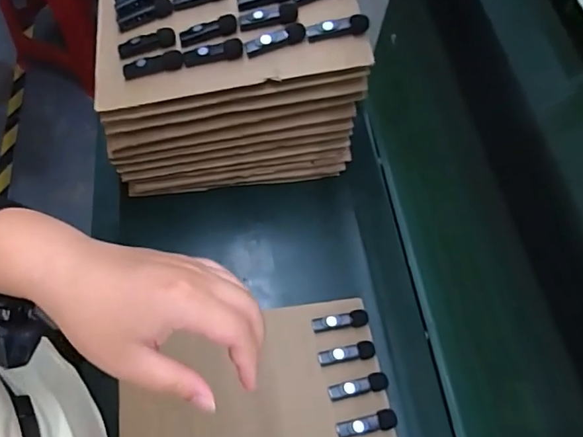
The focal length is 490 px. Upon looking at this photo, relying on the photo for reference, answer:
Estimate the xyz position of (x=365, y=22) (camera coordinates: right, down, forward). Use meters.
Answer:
(0.075, -0.201, 0.507)

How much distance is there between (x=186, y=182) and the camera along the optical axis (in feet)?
2.154

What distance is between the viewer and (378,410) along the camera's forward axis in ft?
1.831

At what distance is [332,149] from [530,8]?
74.1 centimetres

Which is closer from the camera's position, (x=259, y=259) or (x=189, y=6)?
(x=189, y=6)

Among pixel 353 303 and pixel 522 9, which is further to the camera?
pixel 522 9

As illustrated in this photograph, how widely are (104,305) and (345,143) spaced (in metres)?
0.426

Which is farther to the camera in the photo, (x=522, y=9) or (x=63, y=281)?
(x=522, y=9)

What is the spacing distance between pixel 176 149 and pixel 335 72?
0.683 feet

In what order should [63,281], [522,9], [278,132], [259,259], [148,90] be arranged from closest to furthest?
[63,281], [148,90], [278,132], [259,259], [522,9]

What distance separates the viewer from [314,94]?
538 mm

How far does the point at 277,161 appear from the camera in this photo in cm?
64.2

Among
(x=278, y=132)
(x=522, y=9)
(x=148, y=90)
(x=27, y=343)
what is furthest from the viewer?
(x=522, y=9)

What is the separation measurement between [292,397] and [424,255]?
0.472 meters

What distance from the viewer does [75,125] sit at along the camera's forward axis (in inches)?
59.82

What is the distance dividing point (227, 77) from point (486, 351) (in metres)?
0.645

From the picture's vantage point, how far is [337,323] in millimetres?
593

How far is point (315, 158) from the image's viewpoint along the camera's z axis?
2.135 ft

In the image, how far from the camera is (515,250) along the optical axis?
2.940 feet

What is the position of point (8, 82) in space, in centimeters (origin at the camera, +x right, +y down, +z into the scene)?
(-98.4, -47.2, 161.7)

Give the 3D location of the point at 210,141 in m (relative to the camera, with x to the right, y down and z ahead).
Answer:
(-0.096, -0.092, 0.577)

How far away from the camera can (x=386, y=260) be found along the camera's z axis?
27.72 inches

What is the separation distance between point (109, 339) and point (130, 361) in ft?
0.055
